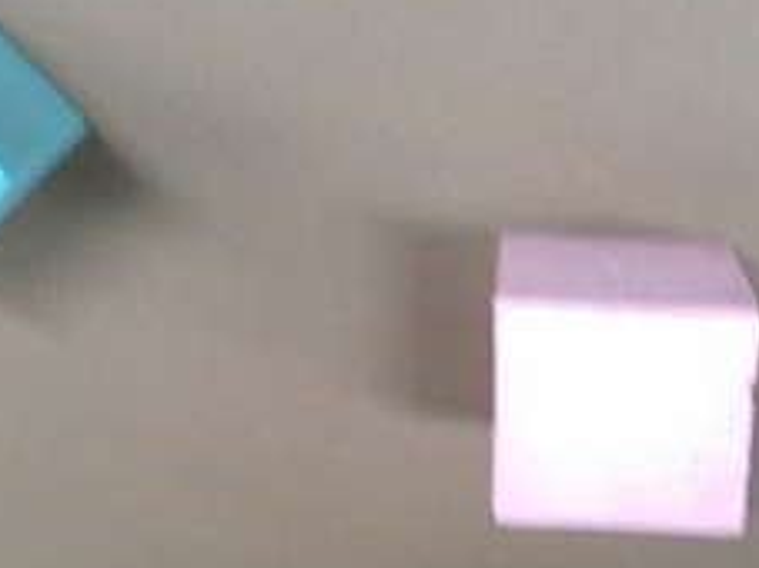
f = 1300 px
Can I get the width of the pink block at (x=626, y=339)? 6.3 centimeters
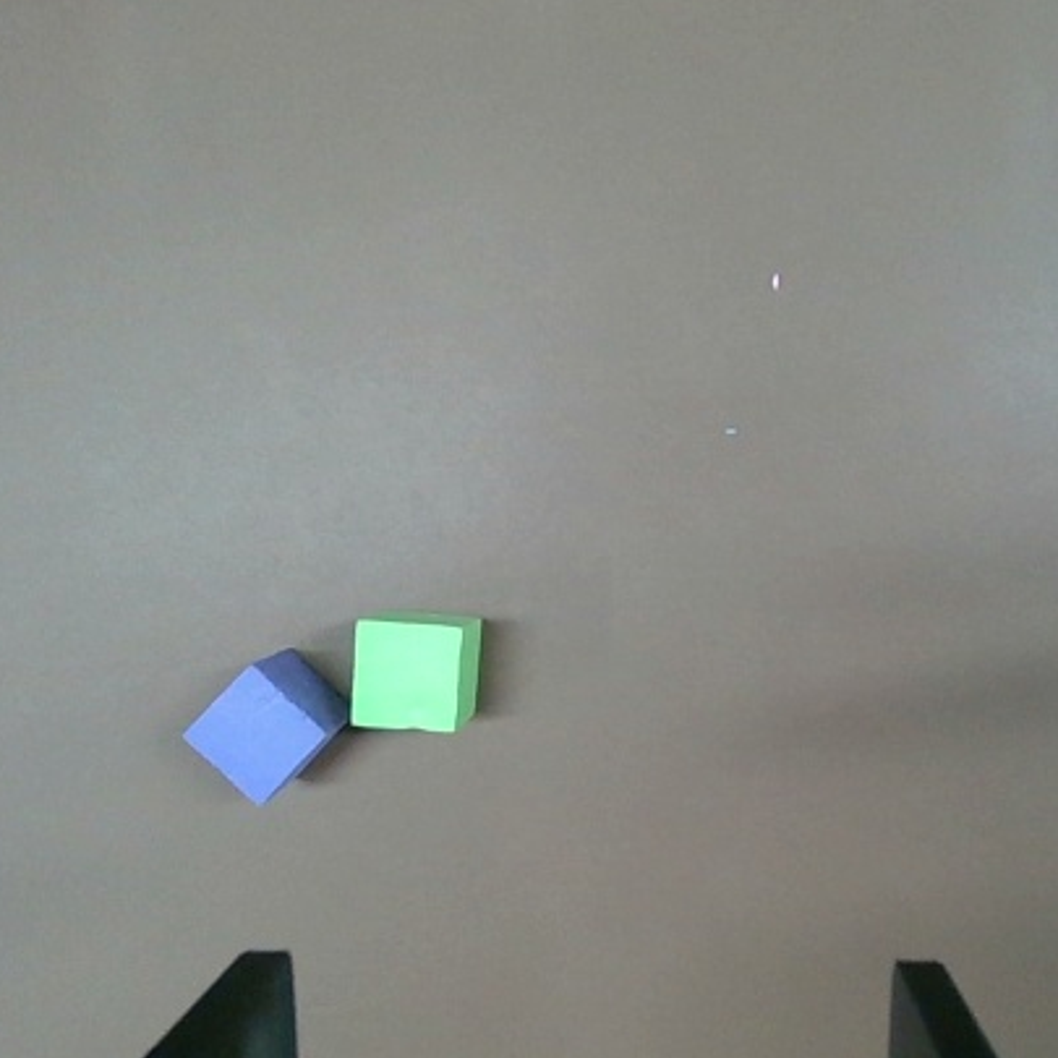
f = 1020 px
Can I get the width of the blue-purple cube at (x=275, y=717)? 7.7 centimeters
